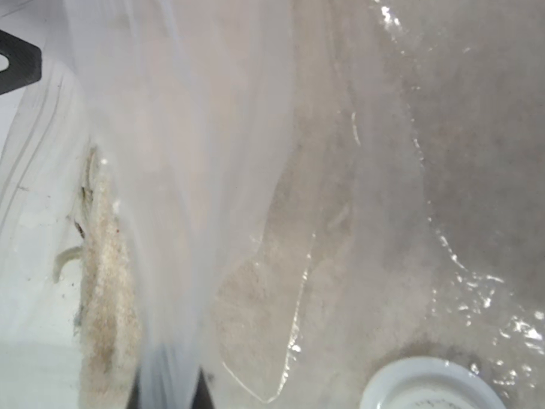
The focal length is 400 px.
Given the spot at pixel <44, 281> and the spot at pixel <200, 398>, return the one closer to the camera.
The spot at pixel <200, 398>.

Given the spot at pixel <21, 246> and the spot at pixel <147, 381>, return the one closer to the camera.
The spot at pixel <147, 381>.

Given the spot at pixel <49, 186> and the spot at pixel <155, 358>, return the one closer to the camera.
The spot at pixel <155, 358>.

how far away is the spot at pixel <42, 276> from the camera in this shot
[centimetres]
25.7 cm.

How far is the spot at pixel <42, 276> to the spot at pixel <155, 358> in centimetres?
21.4 cm.

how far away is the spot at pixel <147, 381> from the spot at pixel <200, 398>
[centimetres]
1.2 cm.

